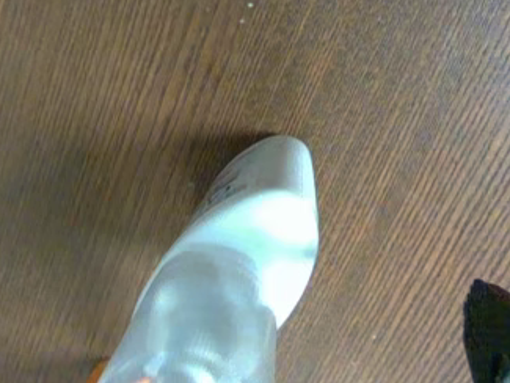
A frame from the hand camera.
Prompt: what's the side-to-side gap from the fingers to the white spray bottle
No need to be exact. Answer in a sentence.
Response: The off-center distance of the white spray bottle from the gripper centerline is 2 millimetres right.

